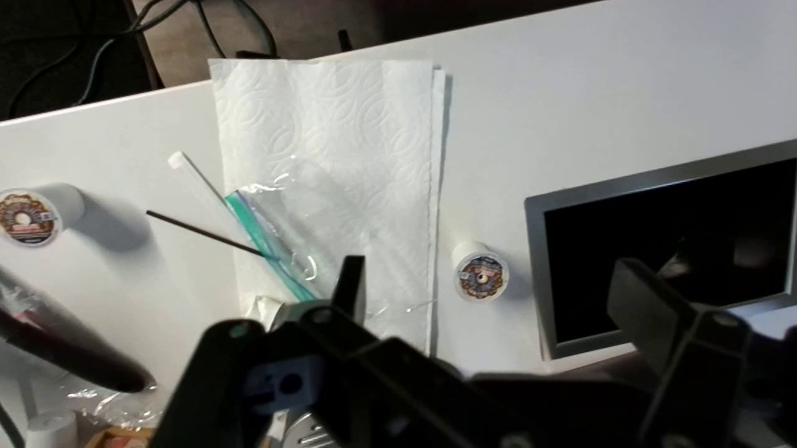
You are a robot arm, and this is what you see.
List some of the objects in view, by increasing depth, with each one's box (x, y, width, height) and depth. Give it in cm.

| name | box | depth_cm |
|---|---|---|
| white plastic tube | [0, 183, 85, 65] | 34.0 |
| white paper towel | [210, 60, 235, 291] | 38.9 |
| clear plastic zip bag | [226, 159, 128, 142] | 40.6 |
| clear plastic wrapper | [226, 156, 205, 180] | 41.0 |
| clear plastic wrapper | [0, 268, 166, 170] | 44.3 |
| black screen monitor | [526, 141, 271, 217] | 45.7 |

